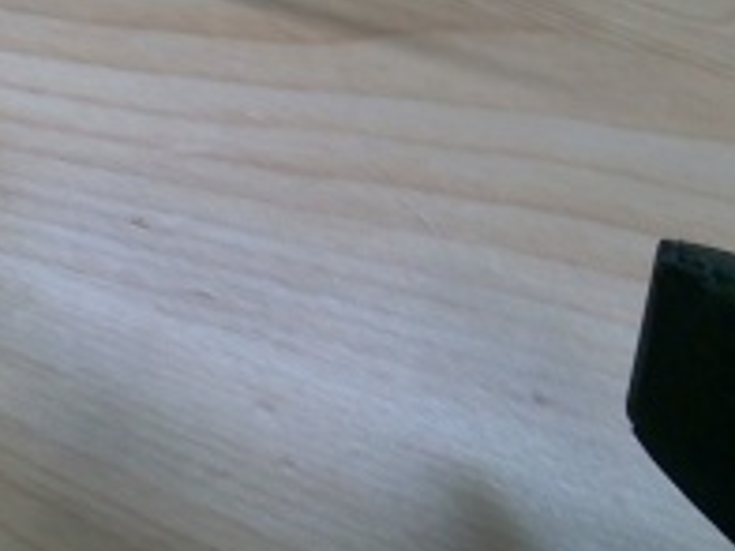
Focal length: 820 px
From the camera, how far is pixel (444, 76)? In cm, please. Leave out the unit.
Answer: 15.9
How much extra depth does pixel (358, 215) have over pixel (174, 414)? In cm, please. Leave out the unit.
Answer: 2.3
What is the depth value of pixel (95, 125)? In cm, please. Leave out the unit.
Answer: 13.9
How much is the distance from pixel (95, 125) to pixel (444, 103)? In cm, please. Leave out the unit.
Answer: 6.5
depth from camera for pixel (444, 103)
In cm, please. Leave out the unit.
Answer: 15.6
Estimate, in the real 3D scene, the distance from pixel (358, 215) to pixel (174, 414). In cm, please. Leave out the unit.
Answer: 4.6
